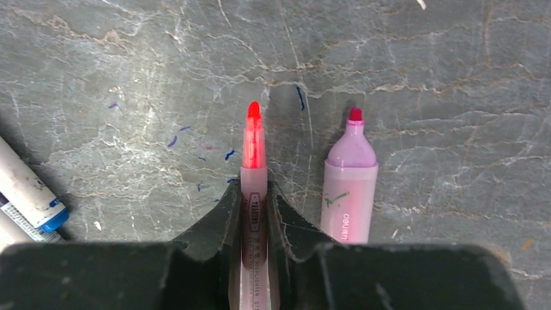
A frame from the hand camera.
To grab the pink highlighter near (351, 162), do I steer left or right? Going by the photo, right.
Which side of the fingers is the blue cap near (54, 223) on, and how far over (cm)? Close to 9.9 centimetres left.
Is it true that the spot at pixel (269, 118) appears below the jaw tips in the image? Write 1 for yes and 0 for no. 0.
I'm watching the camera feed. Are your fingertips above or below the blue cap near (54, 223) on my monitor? The fingertips appear above the blue cap near (54, 223) in the image.
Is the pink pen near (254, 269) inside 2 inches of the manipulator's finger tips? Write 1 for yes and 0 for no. 1
